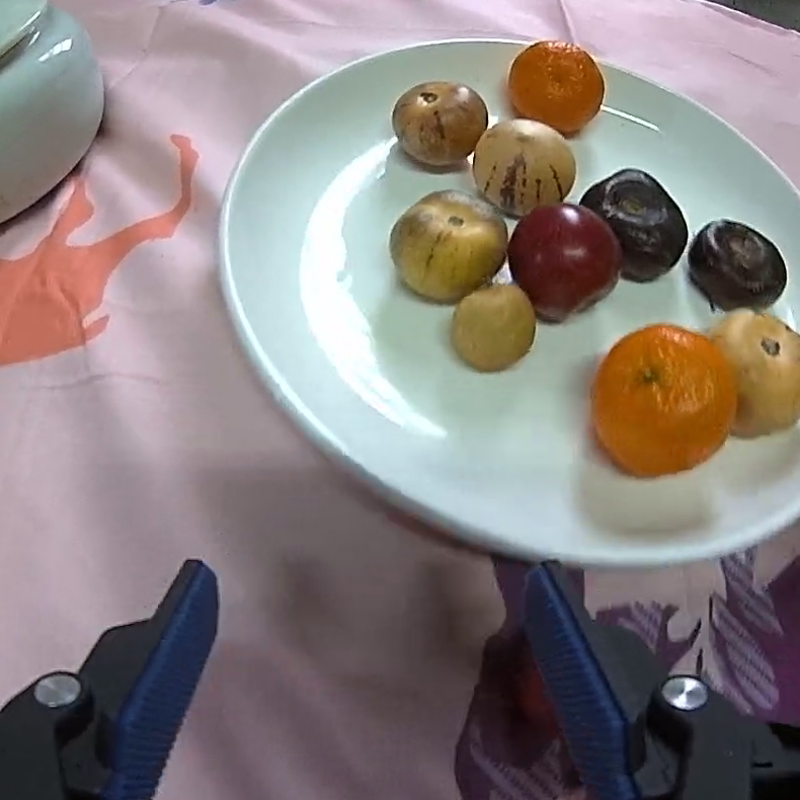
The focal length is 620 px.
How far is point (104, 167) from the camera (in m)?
0.258
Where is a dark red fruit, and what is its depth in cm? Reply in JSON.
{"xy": [562, 249], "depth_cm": 19.5}
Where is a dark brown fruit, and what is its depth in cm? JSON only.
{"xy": [736, 267], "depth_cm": 21.0}
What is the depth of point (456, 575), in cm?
17.9
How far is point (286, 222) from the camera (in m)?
0.223
